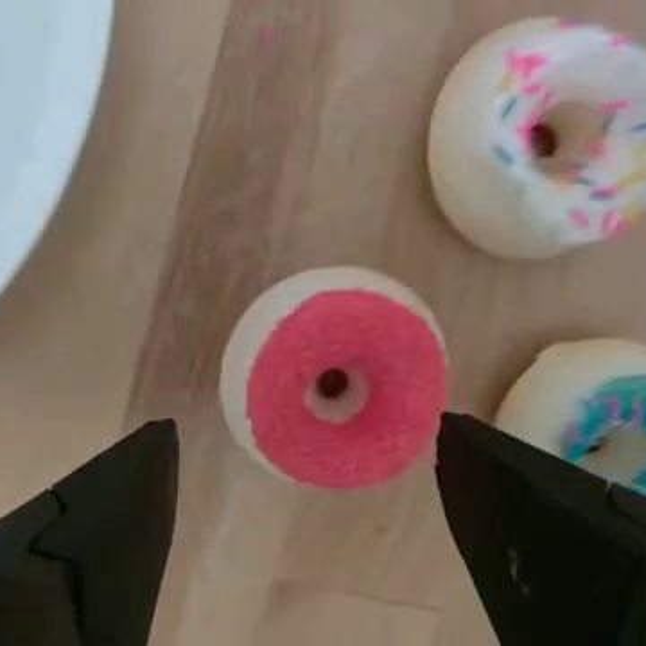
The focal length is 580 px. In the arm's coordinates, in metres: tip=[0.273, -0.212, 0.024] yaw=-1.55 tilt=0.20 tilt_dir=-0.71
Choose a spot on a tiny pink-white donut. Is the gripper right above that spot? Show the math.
Tiny pink-white donut: pixel (562, 133)
Spot straight below the gripper: (292, 414)
Offset right in the image ≈ 0.062 m
Offset up in the image ≈ 0.057 m
Image right, in the arm's axes = (cos(yaw), sin(yaw)) = (cos(-1.55), sin(-1.55)) = (0.021, -1.000)
Image up, in the arm's axes = (-sin(yaw), cos(yaw)) = (1.000, 0.021)
Move = offset right × image right + offset up × image up = 0.062 × (0.021, -1.000) + 0.057 × (1.000, 0.021) = (0.058, -0.061) m
Goal = tip + move = (0.273, -0.212) + (0.058, -0.061) = (0.331, -0.273) m
Length of the move = √(0.058² + (-0.061)²) = 0.084 m
Lined up (within 0.02 m)? 0.084 ≥ 0.02, so no
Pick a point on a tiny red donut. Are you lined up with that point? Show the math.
Tiny red donut: pixel (334, 375)
Spot straight below the gripper: (292, 414)
Offset right in the image ≈ 0.010 m
Offset up in the image ≈ 0.006 m
Image right, in the arm's axes = (cos(yaw), sin(yaw)) = (cos(-1.55), sin(-1.55)) = (0.021, -1.000)
Image up, in the arm's axes = (-sin(yaw), cos(yaw)) = (1.000, 0.021)
Move = offset right × image right + offset up × image up = 0.010 × (0.021, -1.000) + 0.006 × (1.000, 0.021) = (0.006, -0.010) m
Goal = tip + move = (0.273, -0.212) + (0.006, -0.010) = (0.279, -0.222) m
Length of the move = √(0.006² + (-0.010)²) = 0.012 m
Lined up (within 0.02 m)? 0.012 < 0.02, so yes
